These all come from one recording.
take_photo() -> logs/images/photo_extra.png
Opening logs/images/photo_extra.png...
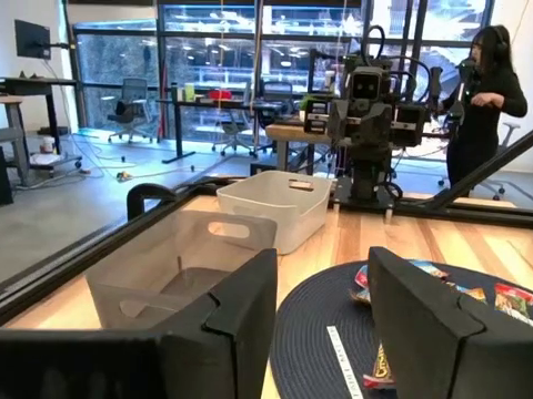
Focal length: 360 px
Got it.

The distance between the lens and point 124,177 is 400 cm.
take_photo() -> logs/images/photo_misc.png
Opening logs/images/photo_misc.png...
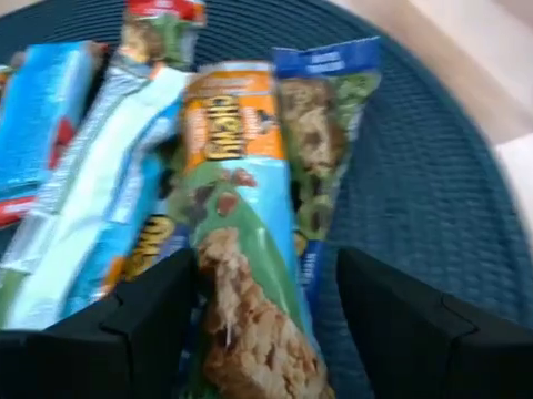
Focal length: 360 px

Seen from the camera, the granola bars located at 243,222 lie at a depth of 10 cm.
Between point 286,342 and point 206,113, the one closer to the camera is point 286,342.
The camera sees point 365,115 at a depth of 16 cm.
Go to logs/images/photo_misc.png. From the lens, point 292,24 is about 20 cm away.
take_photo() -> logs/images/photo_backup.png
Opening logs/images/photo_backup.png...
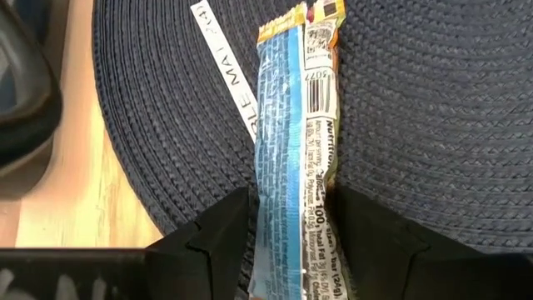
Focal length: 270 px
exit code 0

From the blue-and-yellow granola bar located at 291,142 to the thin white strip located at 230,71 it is 5 cm.
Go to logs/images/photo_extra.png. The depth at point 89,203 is 327 cm.
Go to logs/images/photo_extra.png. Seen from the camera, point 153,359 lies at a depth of 4 cm.
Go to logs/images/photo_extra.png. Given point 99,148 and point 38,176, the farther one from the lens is point 99,148.
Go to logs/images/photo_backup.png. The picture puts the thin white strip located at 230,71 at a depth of 13 cm.
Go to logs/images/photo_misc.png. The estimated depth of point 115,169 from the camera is 12 cm.
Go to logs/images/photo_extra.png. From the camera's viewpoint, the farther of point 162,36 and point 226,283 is point 162,36.
